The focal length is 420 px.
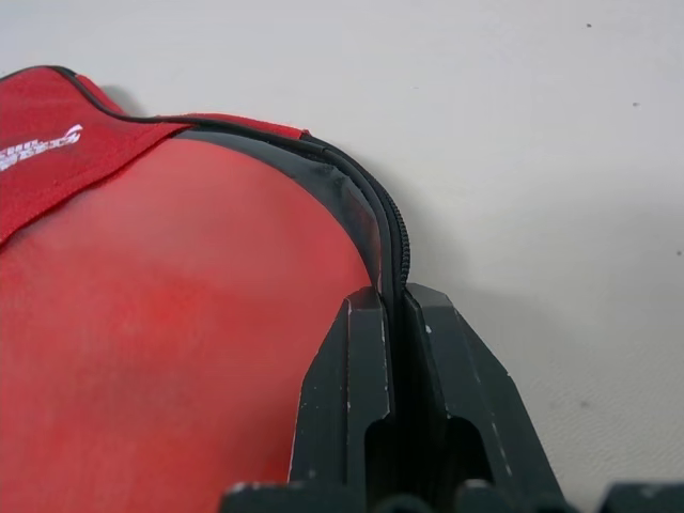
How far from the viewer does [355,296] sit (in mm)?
85

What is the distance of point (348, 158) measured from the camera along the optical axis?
0.12m

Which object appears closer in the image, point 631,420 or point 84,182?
point 631,420

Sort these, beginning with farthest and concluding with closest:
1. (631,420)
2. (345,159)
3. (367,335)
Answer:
1. (345,159)
2. (631,420)
3. (367,335)

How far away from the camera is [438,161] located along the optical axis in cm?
13.9

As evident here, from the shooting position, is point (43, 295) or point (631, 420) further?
point (43, 295)

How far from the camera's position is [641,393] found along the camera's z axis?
9.5 centimetres

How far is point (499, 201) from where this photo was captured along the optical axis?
0.13 meters

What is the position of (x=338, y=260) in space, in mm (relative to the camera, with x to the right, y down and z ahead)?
(0, 1, 109)

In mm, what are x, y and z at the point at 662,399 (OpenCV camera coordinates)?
(73, 32, 94)

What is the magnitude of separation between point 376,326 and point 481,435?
24 millimetres

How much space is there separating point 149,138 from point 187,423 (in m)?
0.11

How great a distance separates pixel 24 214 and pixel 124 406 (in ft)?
0.27

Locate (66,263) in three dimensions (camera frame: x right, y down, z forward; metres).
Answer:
(-0.086, 0.002, 0.133)

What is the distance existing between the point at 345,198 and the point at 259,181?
0.03m

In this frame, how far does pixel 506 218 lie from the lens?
0.12m

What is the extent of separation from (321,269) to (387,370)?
0.152 ft

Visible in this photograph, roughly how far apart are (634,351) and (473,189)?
0.198 ft

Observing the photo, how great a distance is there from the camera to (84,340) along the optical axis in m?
0.12

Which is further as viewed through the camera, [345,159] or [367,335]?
[345,159]

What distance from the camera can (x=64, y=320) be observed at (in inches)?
4.83

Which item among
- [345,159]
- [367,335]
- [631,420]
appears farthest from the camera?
[345,159]

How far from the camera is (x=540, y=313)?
0.354 feet
